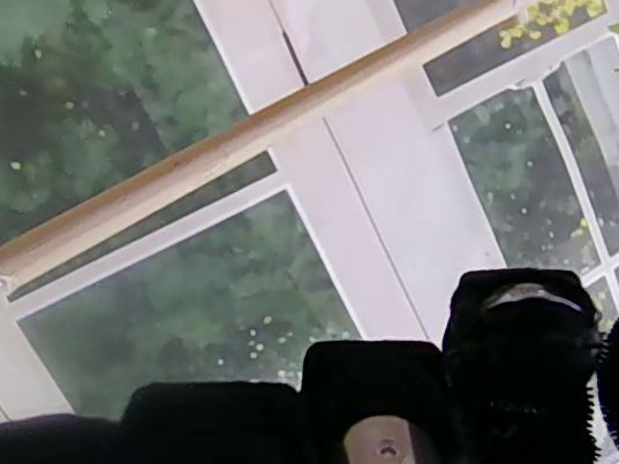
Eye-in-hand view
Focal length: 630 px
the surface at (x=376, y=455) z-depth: 7.3 cm
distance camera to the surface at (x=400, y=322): 52.8 cm
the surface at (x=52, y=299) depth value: 48.0 cm
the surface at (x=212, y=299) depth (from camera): 49.9 cm
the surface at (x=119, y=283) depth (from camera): 48.6 cm
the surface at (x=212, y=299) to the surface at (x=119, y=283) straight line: 6.9 cm
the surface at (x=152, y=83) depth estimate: 47.0 cm
